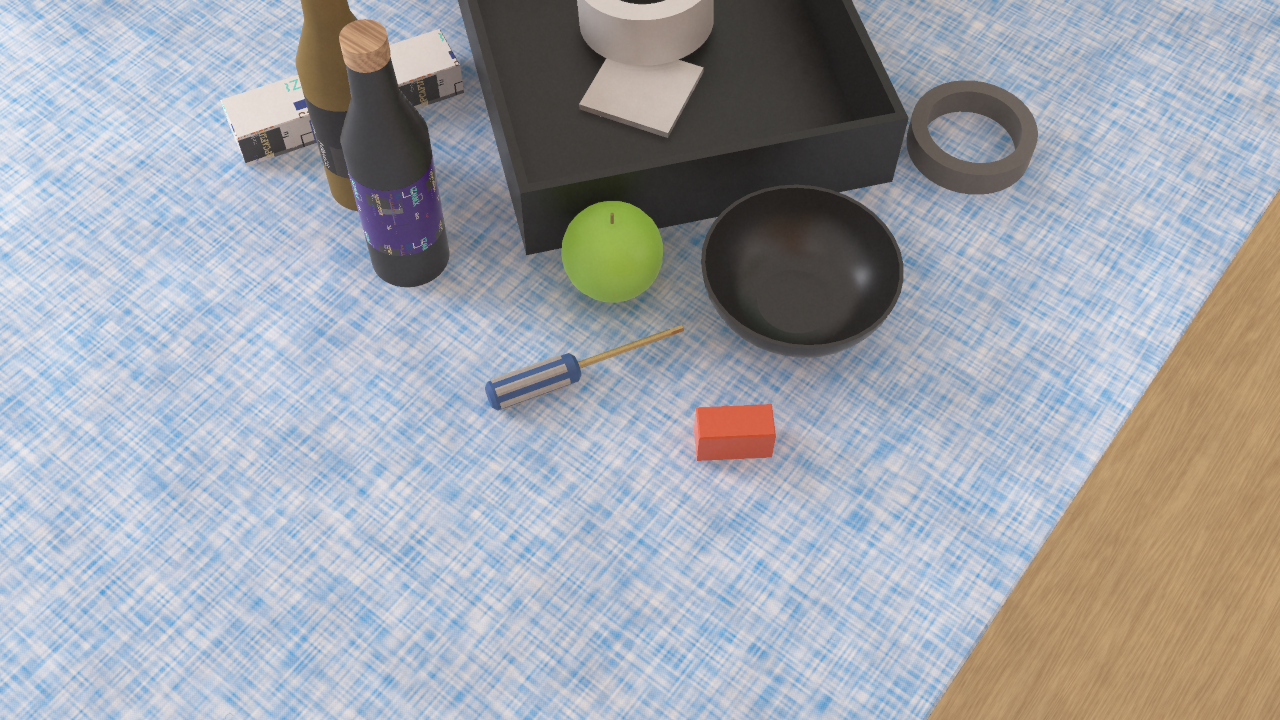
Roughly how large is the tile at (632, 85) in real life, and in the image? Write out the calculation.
Actual span ~ 7.9 cm
Edges: (597, 74), (686, 103)
Apparent span = sqrt((686 - 597)**2 + (103 - 74)**2) = 94 px
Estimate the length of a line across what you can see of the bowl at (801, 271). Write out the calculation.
Actual span ~ 14.7 cm
Edges: (702, 271), (903, 271)
Apparent span = 903 - 702 = 201 px
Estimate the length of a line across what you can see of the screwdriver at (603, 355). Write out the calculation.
Actual span ~ 15.3 cm
Edges: (487, 397), (683, 327)
Apparent span = sqrt((683 - 487)**2 + (397 - 327)**2) = 208 px
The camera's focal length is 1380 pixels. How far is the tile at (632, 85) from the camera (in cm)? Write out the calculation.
Distance from the camera = focal length * actual span / apparent span = 1380 * 7.9 / 94 = 116.0 cm
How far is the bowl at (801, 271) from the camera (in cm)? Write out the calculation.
Distance from the camera = focal length * actual span / apparent span = 1380 * 14.7 / 201 = 100.9 cm
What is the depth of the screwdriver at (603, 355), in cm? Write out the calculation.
Distance from the camera = focal length * actual span / apparent span = 1380 * 15.3 / 208 = 101.5 cm
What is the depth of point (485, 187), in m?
1.10
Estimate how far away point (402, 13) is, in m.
1.20
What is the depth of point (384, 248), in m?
1.01
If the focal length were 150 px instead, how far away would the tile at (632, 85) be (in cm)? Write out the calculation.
Distance from the camera = focal length * actual span / apparent span = 150 * 7.9 / 94 = 12.6 cm
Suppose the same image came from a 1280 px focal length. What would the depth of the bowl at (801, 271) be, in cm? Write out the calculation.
Distance from the camera = focal length * actual span / apparent span = 1280 * 14.7 / 201 = 93.6 cm
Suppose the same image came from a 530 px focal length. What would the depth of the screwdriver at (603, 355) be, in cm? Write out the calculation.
Distance from the camera = focal length * actual span / apparent span = 530 * 15.3 / 208 = 39.0 cm
